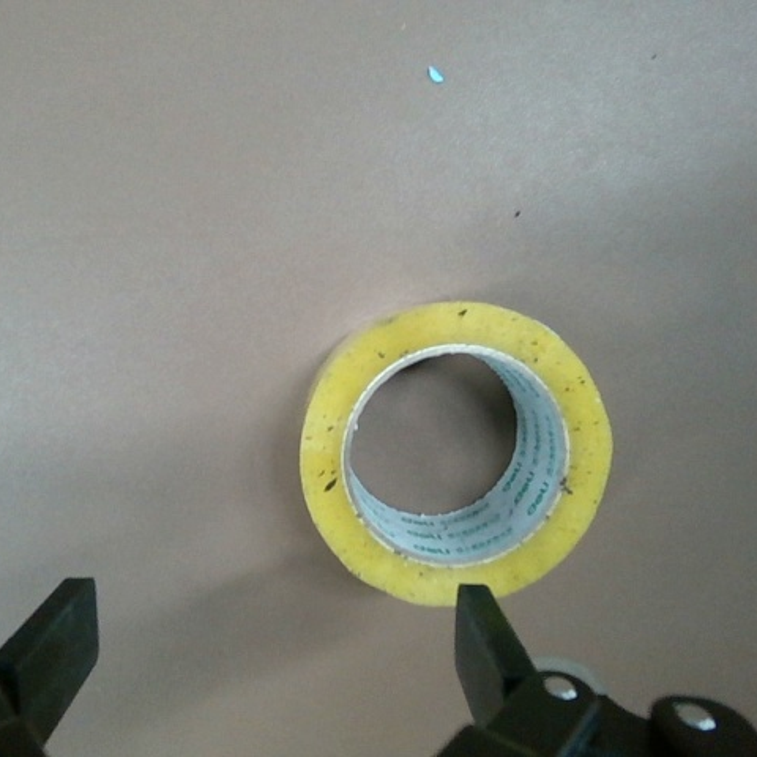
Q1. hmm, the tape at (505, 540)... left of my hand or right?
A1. Should be right.

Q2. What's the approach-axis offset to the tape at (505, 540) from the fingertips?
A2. Roughly 6.4 cm.

